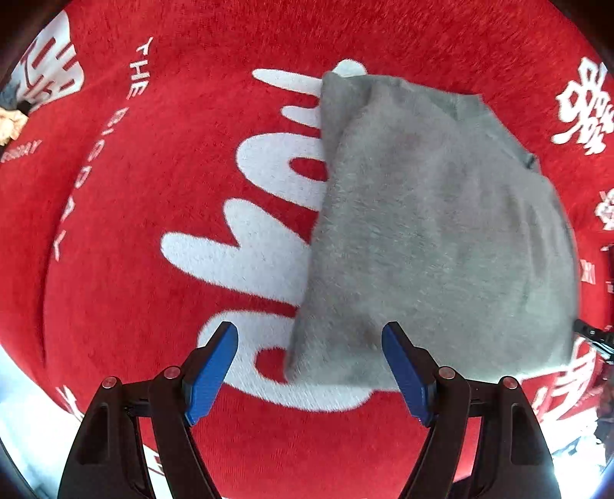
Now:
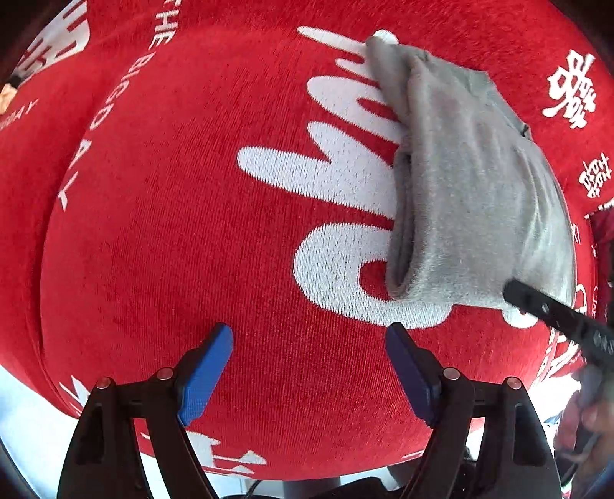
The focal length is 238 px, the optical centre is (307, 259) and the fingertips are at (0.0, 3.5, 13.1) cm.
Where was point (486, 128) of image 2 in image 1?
[462, 168]
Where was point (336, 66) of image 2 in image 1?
[280, 117]
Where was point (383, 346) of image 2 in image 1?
[280, 421]
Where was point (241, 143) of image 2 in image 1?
[165, 228]
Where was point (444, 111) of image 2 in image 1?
[392, 155]
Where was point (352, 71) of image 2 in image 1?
[297, 120]
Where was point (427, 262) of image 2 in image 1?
[315, 351]
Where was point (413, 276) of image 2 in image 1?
[298, 363]
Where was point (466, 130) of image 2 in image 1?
[421, 177]
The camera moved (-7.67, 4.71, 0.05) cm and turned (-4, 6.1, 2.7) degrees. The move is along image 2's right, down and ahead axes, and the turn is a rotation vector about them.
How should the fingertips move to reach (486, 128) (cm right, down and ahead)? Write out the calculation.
Match in image 1: (462, 168)
Lens distortion: too large to triangulate
Depth ≈ 17.4 cm
Right of the camera ≈ 19.6 cm
Down from the camera ≈ -14.4 cm
Offset = (right, down, depth) - fingertips = (19.6, -14.4, 17.4) - (0.0, 3.5, 13.1) = (19.6, -17.9, 4.3) cm
Between the fingers? no
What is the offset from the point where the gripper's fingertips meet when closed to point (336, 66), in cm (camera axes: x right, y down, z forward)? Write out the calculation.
Match in image 1: (280, 117)
Lens distortion: too large to triangulate
Depth ≈ 16.4 cm
Right of the camera ≈ 2.7 cm
Down from the camera ≈ -17.8 cm
Offset = (right, down, depth) - fingertips = (2.7, -17.8, 16.4) - (0.0, 3.5, 13.1) = (2.7, -21.3, 3.3) cm
Between the fingers? no
